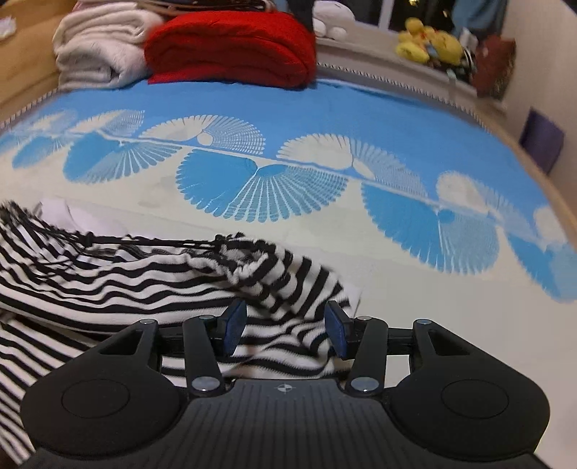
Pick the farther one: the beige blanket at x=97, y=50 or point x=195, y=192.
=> The beige blanket at x=97, y=50, it's more distant.
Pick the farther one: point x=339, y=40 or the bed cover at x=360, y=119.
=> Point x=339, y=40, it's more distant.
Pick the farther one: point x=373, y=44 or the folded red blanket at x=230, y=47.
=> Point x=373, y=44, it's more distant.
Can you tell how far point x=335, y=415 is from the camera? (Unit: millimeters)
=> Somewhere near 47 millimeters.
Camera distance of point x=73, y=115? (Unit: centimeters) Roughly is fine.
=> 57 centimeters or so.
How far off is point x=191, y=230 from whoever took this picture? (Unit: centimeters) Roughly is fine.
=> 30 centimeters.
